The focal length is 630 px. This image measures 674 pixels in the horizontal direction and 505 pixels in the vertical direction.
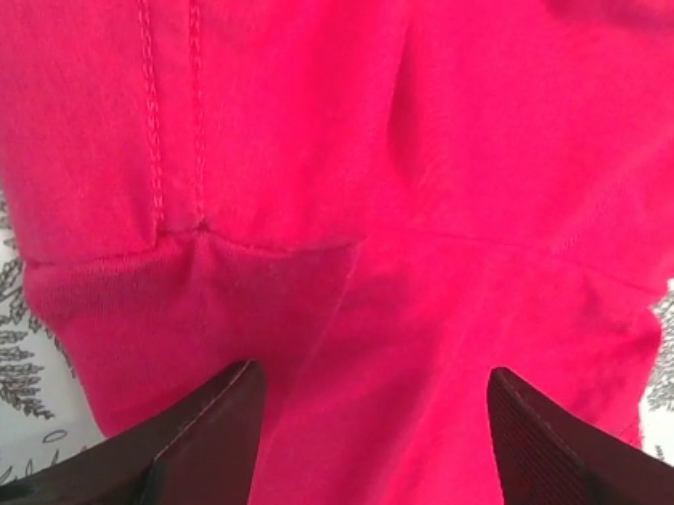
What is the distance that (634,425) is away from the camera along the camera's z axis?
21.0 cm

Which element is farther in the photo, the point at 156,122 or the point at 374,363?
the point at 374,363

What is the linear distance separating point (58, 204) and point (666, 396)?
0.222 metres

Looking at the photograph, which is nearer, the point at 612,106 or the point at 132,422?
the point at 132,422

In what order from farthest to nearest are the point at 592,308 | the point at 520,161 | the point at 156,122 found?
1. the point at 592,308
2. the point at 520,161
3. the point at 156,122

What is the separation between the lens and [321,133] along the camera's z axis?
131mm

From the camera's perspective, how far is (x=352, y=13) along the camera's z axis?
0.125 m

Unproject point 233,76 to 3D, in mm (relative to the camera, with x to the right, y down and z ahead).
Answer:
(-19, -33, 123)

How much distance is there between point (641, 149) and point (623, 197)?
15 mm

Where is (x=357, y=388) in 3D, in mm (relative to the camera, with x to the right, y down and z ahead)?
(5, 36, 165)

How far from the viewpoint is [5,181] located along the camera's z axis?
11.6 cm

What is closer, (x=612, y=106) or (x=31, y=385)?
(x=31, y=385)

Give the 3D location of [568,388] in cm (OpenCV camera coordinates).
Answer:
(7.5, 4.4, 19.8)

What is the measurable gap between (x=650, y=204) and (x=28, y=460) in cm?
17.8

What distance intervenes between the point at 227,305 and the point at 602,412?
13.6cm

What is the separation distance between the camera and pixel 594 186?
0.168 m

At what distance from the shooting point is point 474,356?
17.7 cm

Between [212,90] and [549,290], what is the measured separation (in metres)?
0.109

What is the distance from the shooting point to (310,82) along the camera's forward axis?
0.128 meters

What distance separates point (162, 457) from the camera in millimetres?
87

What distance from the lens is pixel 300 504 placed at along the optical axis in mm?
172

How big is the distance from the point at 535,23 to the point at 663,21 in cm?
3.3

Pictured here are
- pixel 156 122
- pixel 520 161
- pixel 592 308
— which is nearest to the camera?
pixel 156 122
